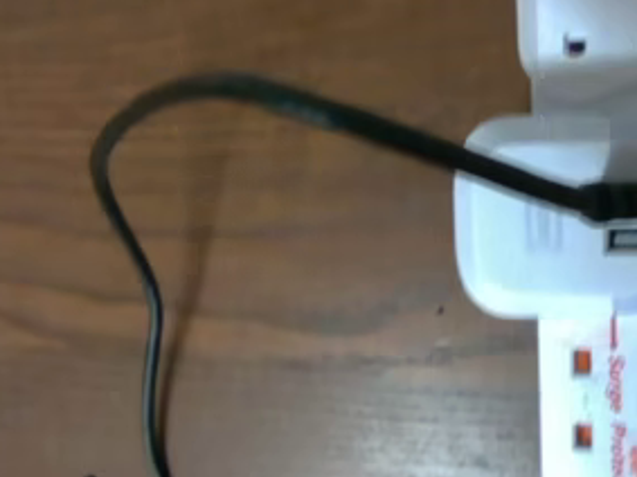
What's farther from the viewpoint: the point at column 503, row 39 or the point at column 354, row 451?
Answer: point at column 354, row 451
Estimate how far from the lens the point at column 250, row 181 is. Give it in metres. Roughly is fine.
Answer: 0.27
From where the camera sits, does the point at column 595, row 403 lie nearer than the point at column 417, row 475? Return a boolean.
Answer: True
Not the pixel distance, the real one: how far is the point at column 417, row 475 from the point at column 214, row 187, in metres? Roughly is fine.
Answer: 0.13
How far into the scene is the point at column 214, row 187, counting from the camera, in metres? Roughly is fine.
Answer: 0.28
